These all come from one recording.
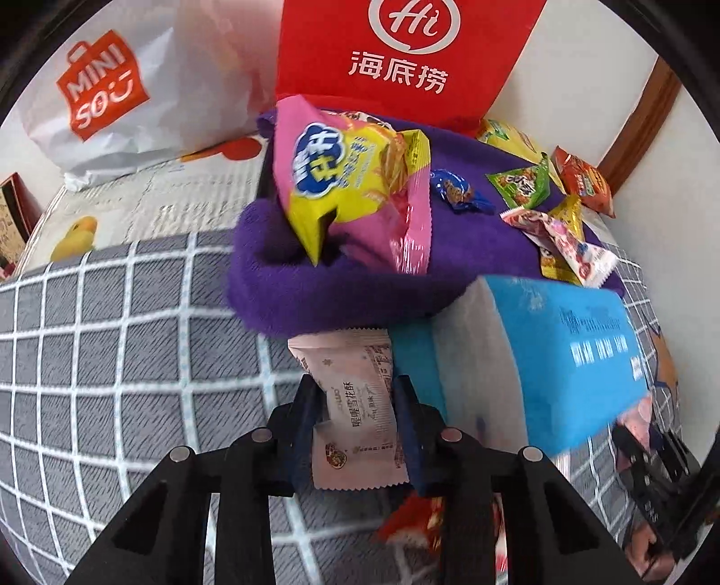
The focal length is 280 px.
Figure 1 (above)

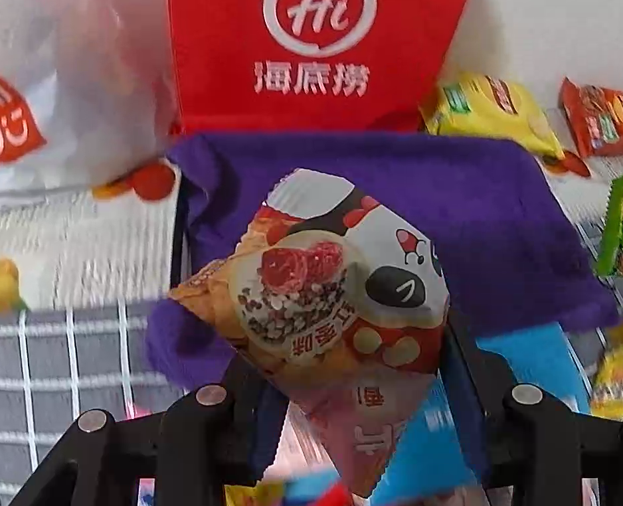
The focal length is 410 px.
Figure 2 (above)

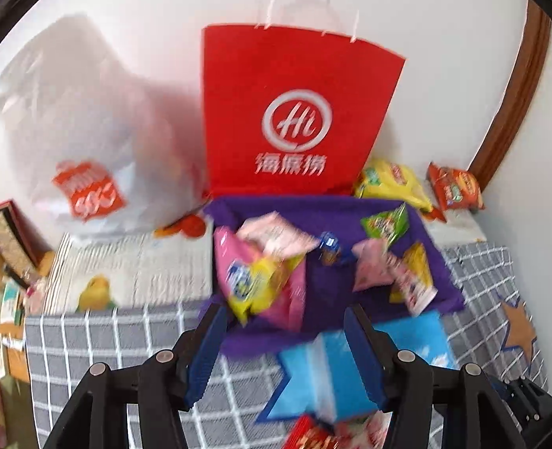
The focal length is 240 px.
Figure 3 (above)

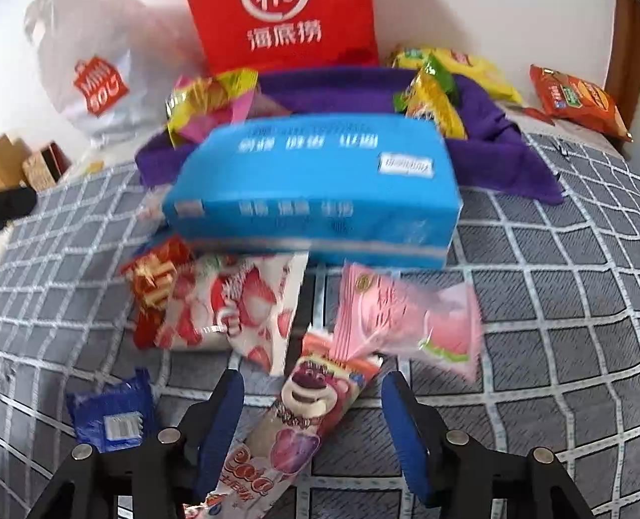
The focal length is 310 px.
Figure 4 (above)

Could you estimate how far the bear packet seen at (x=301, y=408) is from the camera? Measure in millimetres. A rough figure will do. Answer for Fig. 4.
104 millimetres
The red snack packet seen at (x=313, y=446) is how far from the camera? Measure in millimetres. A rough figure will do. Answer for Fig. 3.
154 millimetres
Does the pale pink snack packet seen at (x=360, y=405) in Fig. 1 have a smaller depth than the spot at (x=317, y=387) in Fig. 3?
Yes
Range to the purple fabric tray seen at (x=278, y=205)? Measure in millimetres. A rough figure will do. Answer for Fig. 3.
363 millimetres
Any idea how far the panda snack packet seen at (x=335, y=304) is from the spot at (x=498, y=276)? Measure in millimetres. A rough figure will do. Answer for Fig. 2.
287 millimetres
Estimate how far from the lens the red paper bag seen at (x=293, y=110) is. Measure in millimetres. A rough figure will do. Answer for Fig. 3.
267 millimetres
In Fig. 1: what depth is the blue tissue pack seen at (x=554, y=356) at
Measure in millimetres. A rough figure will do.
94 millimetres
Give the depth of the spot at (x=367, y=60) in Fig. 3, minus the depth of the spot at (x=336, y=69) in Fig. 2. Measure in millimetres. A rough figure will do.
-93 millimetres
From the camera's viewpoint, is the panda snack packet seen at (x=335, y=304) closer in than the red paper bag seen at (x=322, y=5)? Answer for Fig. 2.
Yes
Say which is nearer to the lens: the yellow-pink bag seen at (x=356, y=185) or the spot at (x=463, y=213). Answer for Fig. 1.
The yellow-pink bag seen at (x=356, y=185)
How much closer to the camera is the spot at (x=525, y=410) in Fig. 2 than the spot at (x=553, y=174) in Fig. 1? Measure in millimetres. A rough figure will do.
235 millimetres
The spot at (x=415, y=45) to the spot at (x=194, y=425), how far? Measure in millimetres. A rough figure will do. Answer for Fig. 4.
513 millimetres
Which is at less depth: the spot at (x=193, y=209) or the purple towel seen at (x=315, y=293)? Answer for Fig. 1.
The purple towel seen at (x=315, y=293)
